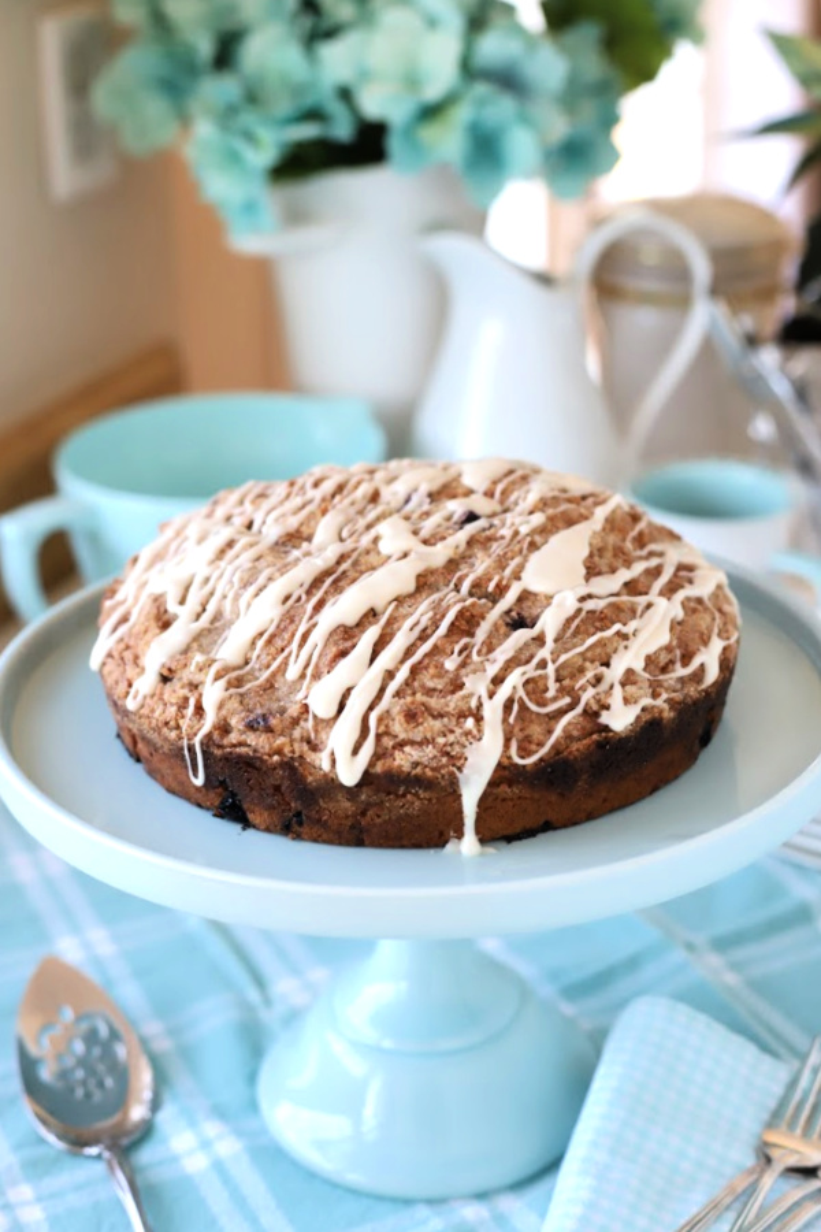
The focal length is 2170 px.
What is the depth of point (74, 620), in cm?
87.9
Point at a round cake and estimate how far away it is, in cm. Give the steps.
Location: (415, 656)
Opposite edges: (92, 656), (732, 650)
Size in pixels = √((732 - 92)² + (656 - 650)²) = 640 px
True size ≈ 22.8 cm
Depth = focal length × true size / size in pixels = 2170 × 22.8 / 640 = 77.3 cm
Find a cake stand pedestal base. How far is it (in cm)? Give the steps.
Location: (426, 1075)
Opposite edges: (259, 1086), (593, 1067)
Size in pixels = √((593 - 259)² + (1086 - 1067)²) = 335 px
True size ≈ 13.1 cm
Depth = focal length × true size / size in pixels = 2170 × 13.1 / 335 = 84.9 cm
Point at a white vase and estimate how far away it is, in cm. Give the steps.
Location: (363, 281)
Opposite edges: (363, 169), (390, 448)
Size in pixels = √((390 - 363)² + (448 - 169)²) = 280 px
True size ≈ 15.5 cm
Depth = focal length × true size / size in pixels = 2170 × 15.5 / 280 = 120.1 cm
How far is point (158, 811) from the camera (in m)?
0.772
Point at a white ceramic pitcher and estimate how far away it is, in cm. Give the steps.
Location: (539, 357)
Opposite edges: (416, 415), (712, 275)
Size in pixels = √((712 - 416)² + (415 - 275)²) = 327 px
True size ≈ 17.2 cm
Depth = focal length × true size / size in pixels = 2170 × 17.2 / 327 = 114.1 cm
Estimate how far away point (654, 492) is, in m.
1.102
